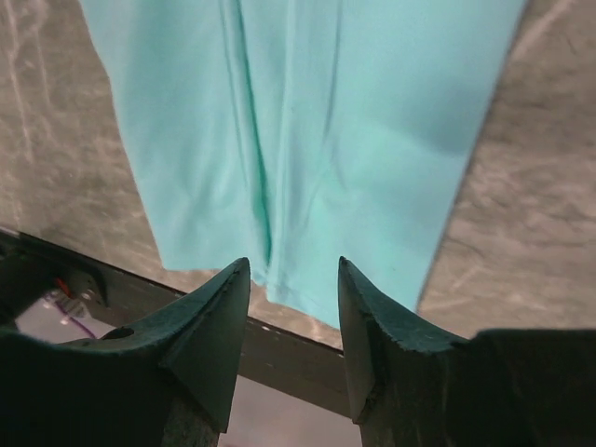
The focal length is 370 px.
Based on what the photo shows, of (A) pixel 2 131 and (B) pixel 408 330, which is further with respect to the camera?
(A) pixel 2 131

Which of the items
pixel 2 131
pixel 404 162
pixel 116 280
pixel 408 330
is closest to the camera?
pixel 408 330

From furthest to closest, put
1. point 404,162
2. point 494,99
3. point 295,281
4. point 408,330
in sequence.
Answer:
1. point 295,281
2. point 404,162
3. point 494,99
4. point 408,330

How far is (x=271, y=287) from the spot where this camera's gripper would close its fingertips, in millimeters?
160

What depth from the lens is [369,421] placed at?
7.4 cm

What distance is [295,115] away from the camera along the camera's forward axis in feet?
0.72

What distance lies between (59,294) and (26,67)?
32.1 centimetres

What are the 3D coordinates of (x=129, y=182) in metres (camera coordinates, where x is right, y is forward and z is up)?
(-0.150, 0.311, 0.033)

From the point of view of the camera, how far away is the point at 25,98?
292 mm

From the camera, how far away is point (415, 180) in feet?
0.71

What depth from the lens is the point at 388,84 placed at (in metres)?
0.19

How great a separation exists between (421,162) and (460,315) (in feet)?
0.42

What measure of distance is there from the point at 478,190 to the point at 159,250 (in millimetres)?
274

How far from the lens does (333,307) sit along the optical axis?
0.30 meters

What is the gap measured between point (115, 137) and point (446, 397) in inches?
12.00

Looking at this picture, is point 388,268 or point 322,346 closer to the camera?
point 388,268

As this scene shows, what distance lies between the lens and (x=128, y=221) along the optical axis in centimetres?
34.4

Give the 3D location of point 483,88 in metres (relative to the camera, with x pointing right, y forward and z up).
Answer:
(0.085, 0.174, 0.064)

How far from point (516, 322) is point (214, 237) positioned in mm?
239

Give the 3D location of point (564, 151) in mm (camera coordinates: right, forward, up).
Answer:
(128, 179, 35)

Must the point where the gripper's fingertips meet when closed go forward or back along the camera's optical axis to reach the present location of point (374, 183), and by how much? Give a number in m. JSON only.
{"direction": "forward", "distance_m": 0.078}

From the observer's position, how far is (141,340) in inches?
2.72

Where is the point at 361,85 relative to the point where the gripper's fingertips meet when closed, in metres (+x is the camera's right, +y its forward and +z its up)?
(0.035, 0.045, 0.091)

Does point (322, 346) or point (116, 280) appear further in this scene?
point (116, 280)

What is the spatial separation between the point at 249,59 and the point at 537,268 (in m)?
0.21

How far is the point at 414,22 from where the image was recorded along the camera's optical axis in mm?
166

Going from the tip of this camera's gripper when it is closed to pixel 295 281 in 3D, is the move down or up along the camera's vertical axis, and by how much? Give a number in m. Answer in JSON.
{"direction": "down", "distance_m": 0.031}
